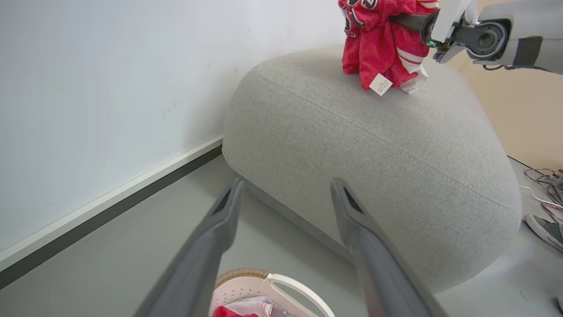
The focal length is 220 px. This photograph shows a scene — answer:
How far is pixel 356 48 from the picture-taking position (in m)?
0.367

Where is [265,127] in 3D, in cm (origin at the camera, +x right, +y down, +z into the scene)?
(-3.0, -7.9, 40.1)

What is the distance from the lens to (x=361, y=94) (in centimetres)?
37.6

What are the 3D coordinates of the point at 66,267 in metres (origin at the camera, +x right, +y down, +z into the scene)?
(-0.387, 0.177, 0.361)

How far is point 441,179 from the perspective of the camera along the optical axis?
0.308 meters

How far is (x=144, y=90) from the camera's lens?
14.74 inches

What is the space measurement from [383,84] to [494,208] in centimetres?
24.8

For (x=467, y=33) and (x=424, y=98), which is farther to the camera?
(x=424, y=98)

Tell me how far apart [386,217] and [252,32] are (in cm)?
51.6

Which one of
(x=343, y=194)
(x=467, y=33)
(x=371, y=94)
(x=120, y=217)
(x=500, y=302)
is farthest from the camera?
(x=500, y=302)

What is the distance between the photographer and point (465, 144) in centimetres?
33.9

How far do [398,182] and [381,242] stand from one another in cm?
29.4

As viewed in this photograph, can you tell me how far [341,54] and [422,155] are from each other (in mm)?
310

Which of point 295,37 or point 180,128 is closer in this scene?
point 180,128

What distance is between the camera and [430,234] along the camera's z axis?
1.062 ft

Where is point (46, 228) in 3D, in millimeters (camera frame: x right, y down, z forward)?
(-401, 101, 340)

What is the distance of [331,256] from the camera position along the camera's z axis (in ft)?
1.718

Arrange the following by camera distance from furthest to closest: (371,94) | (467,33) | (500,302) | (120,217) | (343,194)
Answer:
1. (500,302)
2. (120,217)
3. (371,94)
4. (467,33)
5. (343,194)

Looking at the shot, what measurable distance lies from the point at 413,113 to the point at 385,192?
0.152 meters

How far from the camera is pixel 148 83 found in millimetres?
373

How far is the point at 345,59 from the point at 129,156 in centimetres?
45.9

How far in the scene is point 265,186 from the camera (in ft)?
1.538

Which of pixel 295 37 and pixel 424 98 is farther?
pixel 295 37
